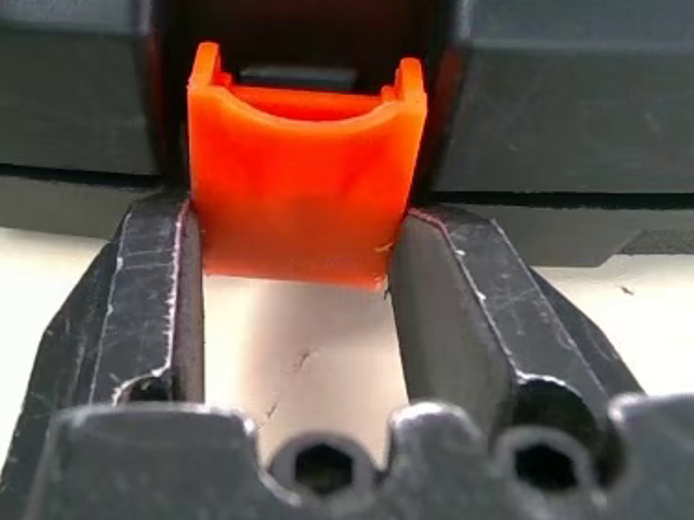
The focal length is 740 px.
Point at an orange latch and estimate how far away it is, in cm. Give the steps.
Pixel: (301, 171)
Opposite edges: (190, 157), (412, 174)
Size in pixels = √((412 − 190)² + (174 − 157)²) = 223 px
Physical size ≈ 2.6 cm
Depth = focal length × physical size / size in pixels = 740 × 2.6 / 223 = 8.6 cm
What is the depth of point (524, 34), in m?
0.079
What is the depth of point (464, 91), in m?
0.084
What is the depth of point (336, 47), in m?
0.093
